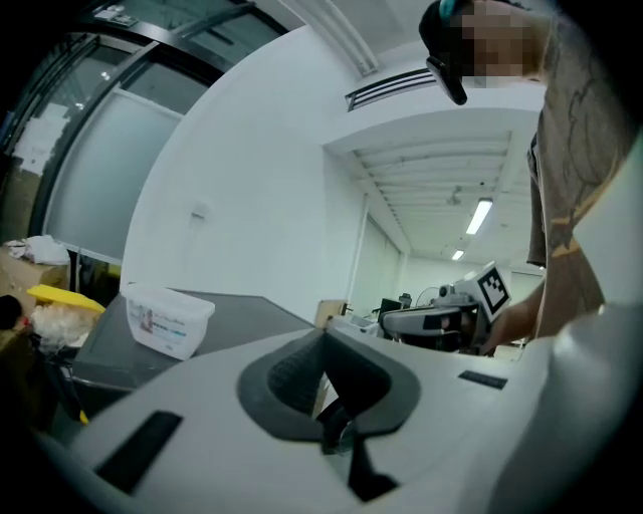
**which one is more distant the spot at pixel (301, 219) or the spot at pixel (366, 191)
Answer in JSON.**
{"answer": "spot at pixel (366, 191)"}

**which one is more distant the spot at pixel (326, 318) or the spot at pixel (434, 230)
Answer in JSON.**
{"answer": "spot at pixel (434, 230)"}

**which one is more distant the spot at pixel (422, 202) or the spot at pixel (208, 347)
Answer in JSON.**
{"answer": "spot at pixel (422, 202)"}

**What's the camera's distance to the spot at pixel (361, 222) (m)? Answer in JSON.**
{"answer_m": 2.25}

